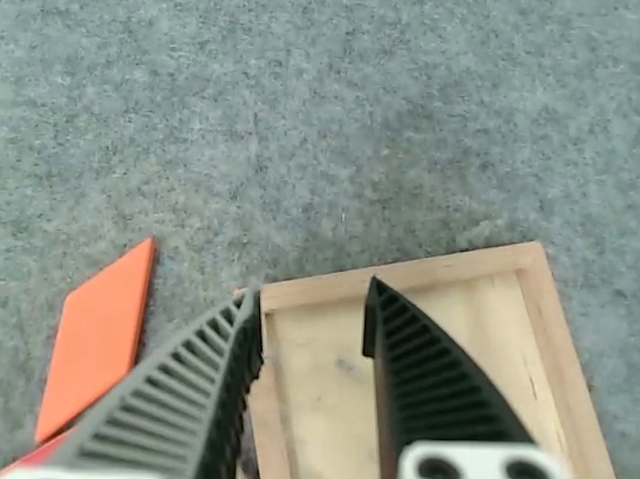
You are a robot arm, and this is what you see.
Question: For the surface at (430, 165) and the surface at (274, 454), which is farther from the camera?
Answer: surface at (430, 165)

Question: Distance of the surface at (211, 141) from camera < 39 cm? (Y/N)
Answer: Y.

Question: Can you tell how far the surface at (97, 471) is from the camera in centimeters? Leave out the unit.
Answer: 7.5

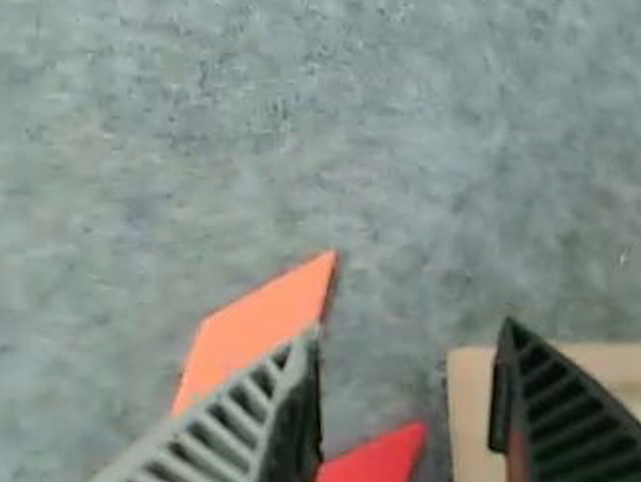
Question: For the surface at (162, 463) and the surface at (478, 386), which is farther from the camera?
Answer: surface at (478, 386)

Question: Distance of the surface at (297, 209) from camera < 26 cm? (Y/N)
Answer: Y.

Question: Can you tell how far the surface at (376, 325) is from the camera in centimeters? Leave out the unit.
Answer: 19.8

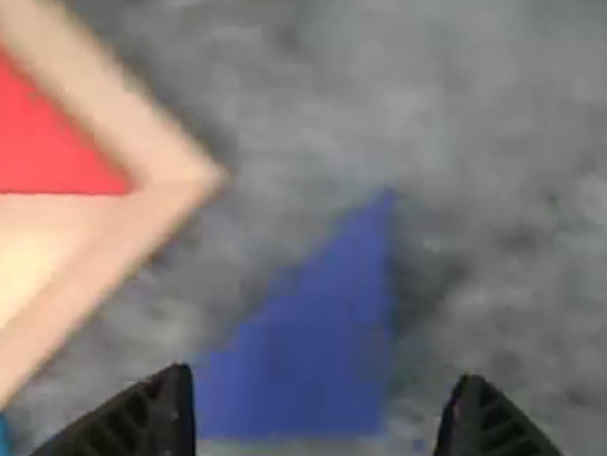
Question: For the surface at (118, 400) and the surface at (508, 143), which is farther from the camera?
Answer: surface at (508, 143)

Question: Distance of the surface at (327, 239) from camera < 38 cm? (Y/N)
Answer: Y.

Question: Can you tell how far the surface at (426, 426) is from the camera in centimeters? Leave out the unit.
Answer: 16.8

